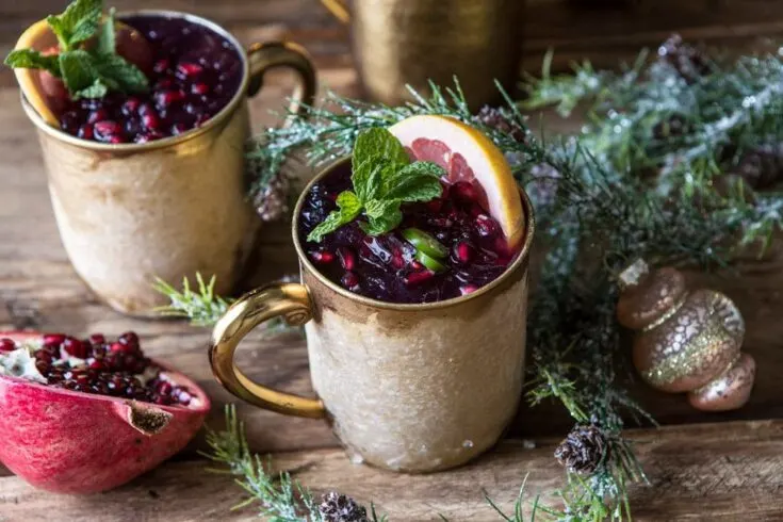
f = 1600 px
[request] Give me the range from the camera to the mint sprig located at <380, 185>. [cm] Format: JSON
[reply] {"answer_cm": 59.5}
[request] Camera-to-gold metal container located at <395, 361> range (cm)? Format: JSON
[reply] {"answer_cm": 59.6}
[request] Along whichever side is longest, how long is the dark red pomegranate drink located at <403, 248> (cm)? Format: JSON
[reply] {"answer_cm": 8.0}
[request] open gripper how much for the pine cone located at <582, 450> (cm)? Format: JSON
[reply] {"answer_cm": 1.9}
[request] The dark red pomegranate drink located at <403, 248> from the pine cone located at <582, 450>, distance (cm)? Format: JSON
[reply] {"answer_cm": 10.4}
